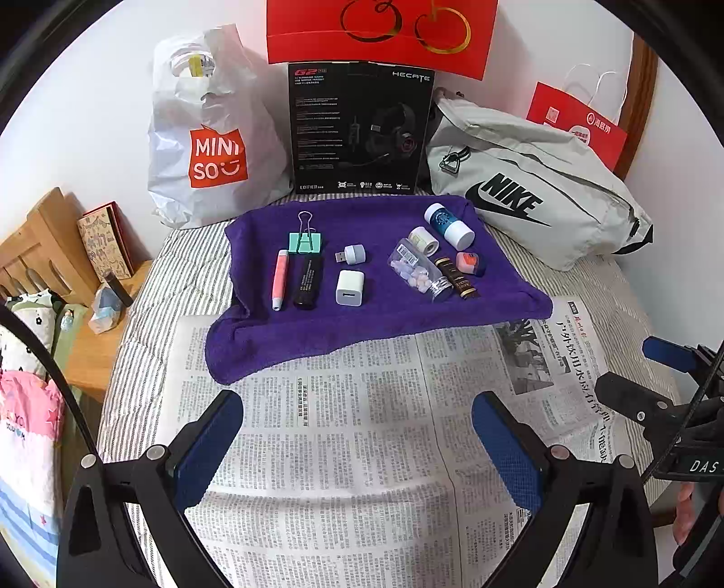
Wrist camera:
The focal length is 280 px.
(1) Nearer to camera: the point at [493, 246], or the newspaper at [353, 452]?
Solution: The newspaper at [353, 452] is nearer the lens.
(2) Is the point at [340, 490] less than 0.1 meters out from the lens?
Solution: no
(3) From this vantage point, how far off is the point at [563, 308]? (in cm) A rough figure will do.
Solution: I'd estimate 31 centimeters.
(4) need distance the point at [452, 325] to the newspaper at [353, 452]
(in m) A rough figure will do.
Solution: Best guess: 0.17 meters.
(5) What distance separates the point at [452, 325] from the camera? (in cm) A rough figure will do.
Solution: Looks like 29 centimeters.
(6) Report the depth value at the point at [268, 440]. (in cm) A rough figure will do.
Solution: The point at [268, 440] sits about 22 centimeters away.
